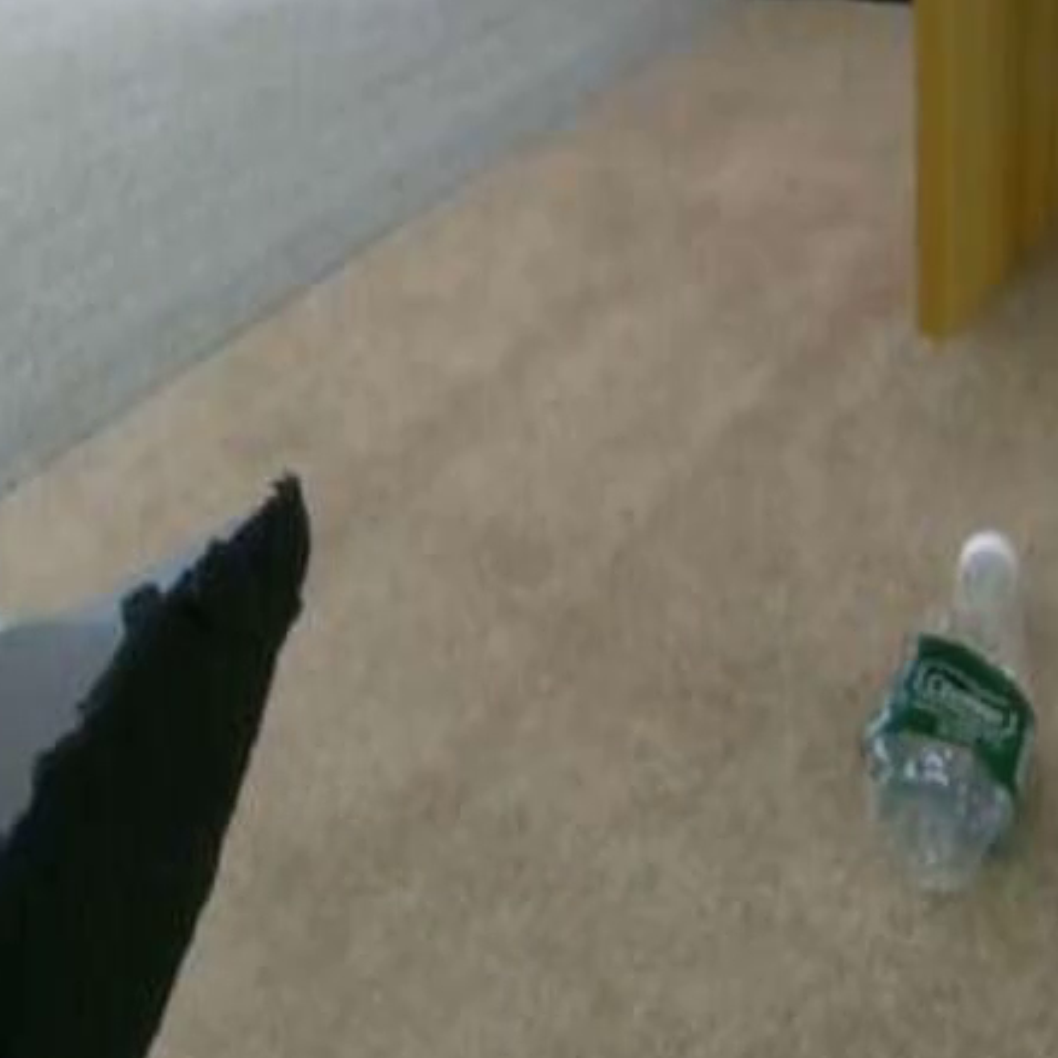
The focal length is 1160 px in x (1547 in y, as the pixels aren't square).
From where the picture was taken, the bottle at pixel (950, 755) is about 0.497 meters away.
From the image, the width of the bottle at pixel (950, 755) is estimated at 0.071 meters.
